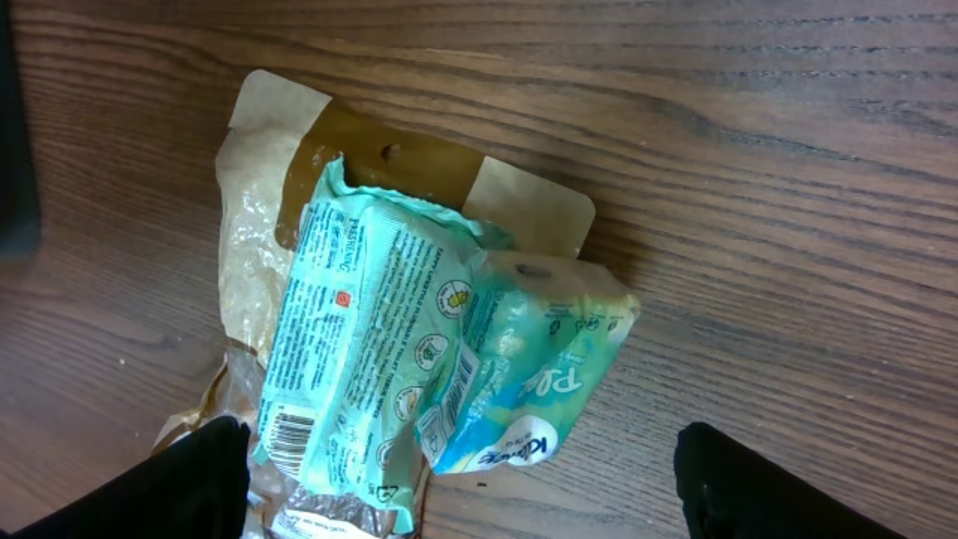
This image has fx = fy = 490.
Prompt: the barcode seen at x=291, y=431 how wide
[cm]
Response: about 1.4 centimetres

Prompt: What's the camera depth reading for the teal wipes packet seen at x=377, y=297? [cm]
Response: about 16.3 centimetres

